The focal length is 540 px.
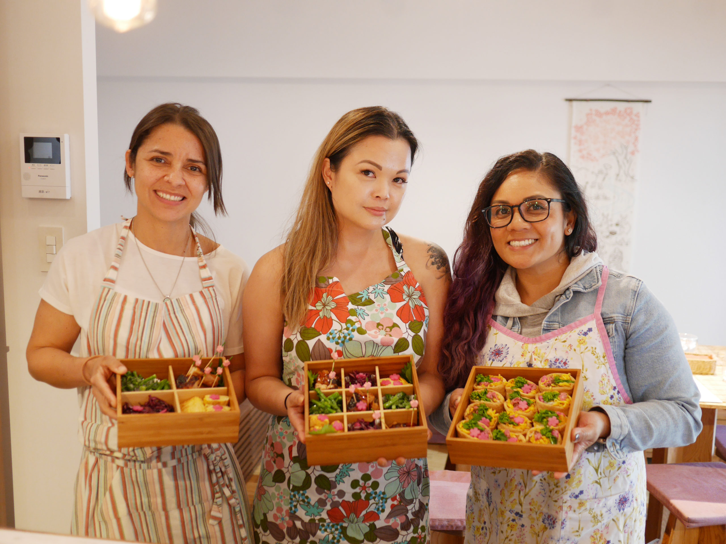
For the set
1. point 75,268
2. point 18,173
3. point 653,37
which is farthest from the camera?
point 653,37

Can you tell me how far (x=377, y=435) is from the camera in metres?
1.15

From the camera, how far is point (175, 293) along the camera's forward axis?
1544 millimetres

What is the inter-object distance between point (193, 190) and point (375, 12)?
12.0 feet

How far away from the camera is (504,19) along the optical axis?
4.53 meters

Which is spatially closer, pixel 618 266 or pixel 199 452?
pixel 199 452

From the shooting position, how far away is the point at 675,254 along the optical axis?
4.88 m

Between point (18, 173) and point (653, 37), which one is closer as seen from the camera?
point (18, 173)

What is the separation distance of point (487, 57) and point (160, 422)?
4373 millimetres

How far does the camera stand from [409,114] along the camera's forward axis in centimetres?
484

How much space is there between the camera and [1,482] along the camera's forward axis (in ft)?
6.80

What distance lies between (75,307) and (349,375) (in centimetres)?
80

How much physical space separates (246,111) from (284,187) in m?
0.75

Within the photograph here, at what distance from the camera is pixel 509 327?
151cm

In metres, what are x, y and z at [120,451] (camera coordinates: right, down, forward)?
(-0.67, 0.50, 1.48)

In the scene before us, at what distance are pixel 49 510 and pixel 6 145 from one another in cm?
141

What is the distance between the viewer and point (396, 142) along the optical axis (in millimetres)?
1513

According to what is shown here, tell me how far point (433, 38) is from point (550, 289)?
3.71 metres

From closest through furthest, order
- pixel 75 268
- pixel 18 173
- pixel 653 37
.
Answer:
1. pixel 75 268
2. pixel 18 173
3. pixel 653 37

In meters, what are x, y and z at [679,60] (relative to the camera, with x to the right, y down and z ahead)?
(2.67, -1.79, 4.55)

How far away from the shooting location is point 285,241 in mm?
1651

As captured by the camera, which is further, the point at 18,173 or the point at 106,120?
the point at 106,120

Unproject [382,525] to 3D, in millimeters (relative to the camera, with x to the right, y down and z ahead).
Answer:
(56, 721, 1531)
